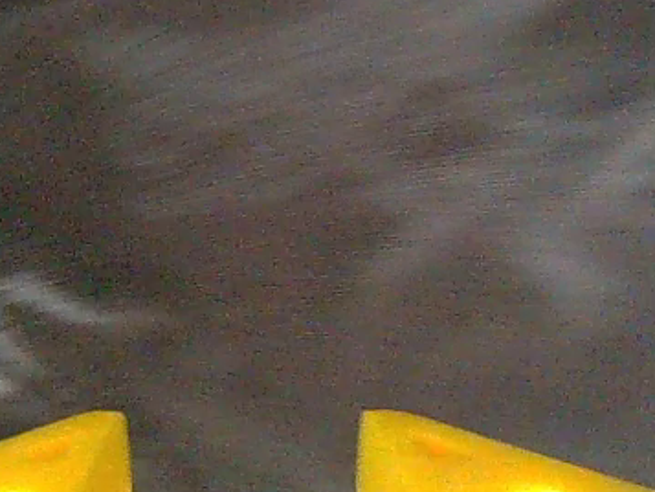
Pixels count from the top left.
The grey cloth near (303, 101) appears at a camera distance of 11.7cm.
Pixel (569, 340) is at a depth of 15.4cm.
Pixel (189, 380) has a depth from the camera of 13.3cm.
The actual distance between pixel (380, 287) and the grey cloth near (303, 101) is close to 3.9cm.
The estimated distance from pixel (569, 340) to pixel (237, 436) is 6.9cm.
Measured from the camera, pixel (237, 436) is 14.1cm away.
